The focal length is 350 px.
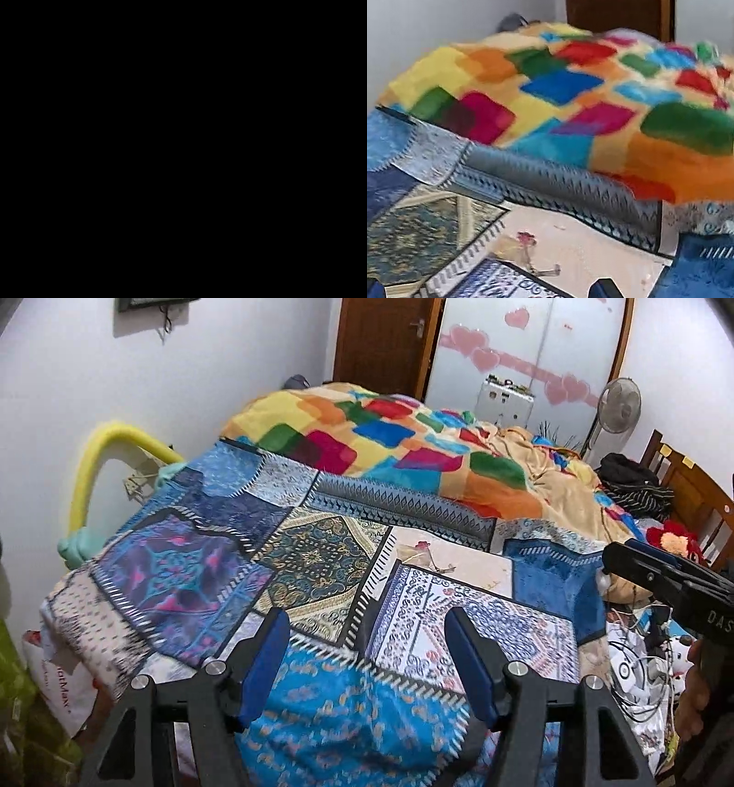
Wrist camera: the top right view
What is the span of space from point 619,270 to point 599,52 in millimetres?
680

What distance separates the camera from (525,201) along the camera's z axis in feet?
1.871

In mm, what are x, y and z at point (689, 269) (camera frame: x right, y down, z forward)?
(189, 149, 422)

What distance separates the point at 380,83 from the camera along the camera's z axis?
56.27 inches

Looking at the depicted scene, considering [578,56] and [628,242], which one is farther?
[578,56]

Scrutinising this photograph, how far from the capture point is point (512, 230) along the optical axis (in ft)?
1.447

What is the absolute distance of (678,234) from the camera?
17.56 inches

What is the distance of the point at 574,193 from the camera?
0.523 m

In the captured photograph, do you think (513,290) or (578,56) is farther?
(578,56)

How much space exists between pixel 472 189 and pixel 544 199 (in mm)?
148

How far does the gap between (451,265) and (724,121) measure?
45.6 cm

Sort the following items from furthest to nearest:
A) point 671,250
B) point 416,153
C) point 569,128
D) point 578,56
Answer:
point 578,56, point 416,153, point 569,128, point 671,250

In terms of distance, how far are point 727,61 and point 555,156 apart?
0.801 m

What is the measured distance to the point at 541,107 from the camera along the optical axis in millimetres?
703

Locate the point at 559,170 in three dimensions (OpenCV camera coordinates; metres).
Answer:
(0.013, 0.032, 0.535)

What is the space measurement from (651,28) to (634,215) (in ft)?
7.972

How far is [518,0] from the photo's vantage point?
2.316m

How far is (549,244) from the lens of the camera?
419 millimetres

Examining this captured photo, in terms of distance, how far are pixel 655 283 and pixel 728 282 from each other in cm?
10.9

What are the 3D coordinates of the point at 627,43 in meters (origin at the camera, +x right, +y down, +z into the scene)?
(0.239, -0.319, 1.021)

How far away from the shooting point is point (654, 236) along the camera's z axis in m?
0.468

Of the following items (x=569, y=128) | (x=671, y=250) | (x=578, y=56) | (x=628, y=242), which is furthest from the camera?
(x=578, y=56)
